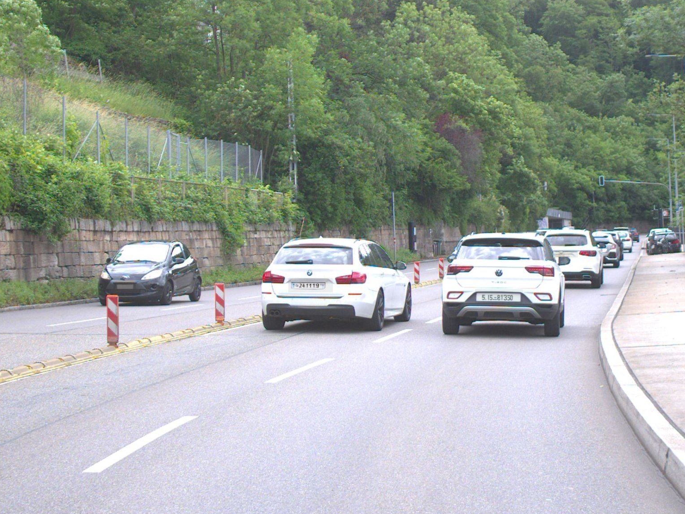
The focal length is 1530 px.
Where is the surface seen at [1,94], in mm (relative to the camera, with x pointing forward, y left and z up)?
(37754, 8436, 3989)

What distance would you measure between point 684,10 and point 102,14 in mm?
33976

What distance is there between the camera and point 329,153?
211ft

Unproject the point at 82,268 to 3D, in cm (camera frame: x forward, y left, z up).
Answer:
(3666, 622, -29)

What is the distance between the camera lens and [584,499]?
29.4 feet

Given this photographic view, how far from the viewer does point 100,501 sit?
8.90 meters

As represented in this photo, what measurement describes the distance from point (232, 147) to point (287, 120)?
3.31 metres

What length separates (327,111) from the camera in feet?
205

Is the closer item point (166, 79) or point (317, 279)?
point (317, 279)

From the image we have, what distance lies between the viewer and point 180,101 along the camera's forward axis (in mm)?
66859

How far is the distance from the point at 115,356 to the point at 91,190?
58.4ft

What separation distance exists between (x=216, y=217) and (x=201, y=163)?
4.69 m

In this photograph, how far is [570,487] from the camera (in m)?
9.31

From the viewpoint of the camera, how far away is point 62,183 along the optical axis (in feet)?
116

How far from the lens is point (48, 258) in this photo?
34.8 m

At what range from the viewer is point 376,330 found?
2341 cm

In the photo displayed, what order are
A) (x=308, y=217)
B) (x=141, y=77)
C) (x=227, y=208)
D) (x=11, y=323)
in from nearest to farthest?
(x=11, y=323) → (x=227, y=208) → (x=308, y=217) → (x=141, y=77)

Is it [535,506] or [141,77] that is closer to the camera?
[535,506]

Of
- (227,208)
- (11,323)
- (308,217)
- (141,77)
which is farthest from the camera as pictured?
(141,77)

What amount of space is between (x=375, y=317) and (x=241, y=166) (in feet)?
130

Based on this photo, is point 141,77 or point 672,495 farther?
point 141,77

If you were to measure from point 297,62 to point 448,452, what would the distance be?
2084 inches

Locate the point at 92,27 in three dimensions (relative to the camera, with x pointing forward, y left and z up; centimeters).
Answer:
(6692, 1094, 998)
